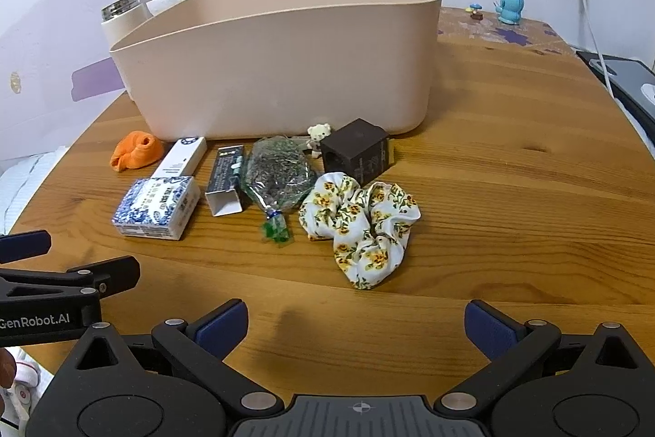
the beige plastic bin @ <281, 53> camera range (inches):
8.2
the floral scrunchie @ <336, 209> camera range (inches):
8.4
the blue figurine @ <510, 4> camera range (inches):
18.5
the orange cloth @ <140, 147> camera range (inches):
10.5
